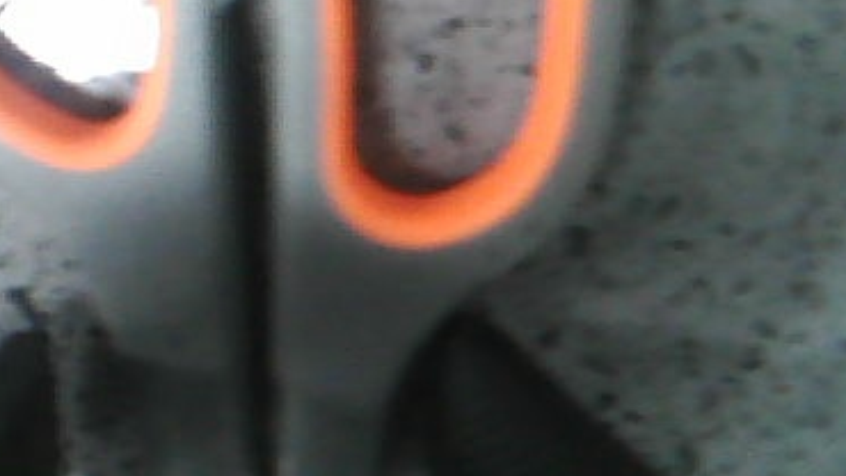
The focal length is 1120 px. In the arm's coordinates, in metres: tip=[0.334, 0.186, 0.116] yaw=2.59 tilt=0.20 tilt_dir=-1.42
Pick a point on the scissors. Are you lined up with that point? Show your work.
Scissors: at (277, 282)
Where the gripper would land: (269, 406)
Error right in the picture ~ 0.002 m
Error up in the picture ~ 0.014 m
Picture right, in the arm's axes = (cos(yaw), sin(yaw)) = (cos(2.59), sin(2.59)) = (-0.852, 0.524)
Picture up, in the arm's axes = (-sin(yaw), cos(yaw)) = (-0.524, -0.852)
Move = error right * picture right + error up * picture up = 0.002 * (-0.852, 0.524) + 0.014 * (-0.524, -0.852) = (-0.009, -0.011) m
Target = tip + move = (0.334, 0.186) + (-0.009, -0.011) = (0.325, 0.175) m
Length of the move = sqrt((-0.009)**2 + (-0.011)**2) = 0.014 m
Lined up (within 0.02 m)? 0.014 < 0.02, so yes
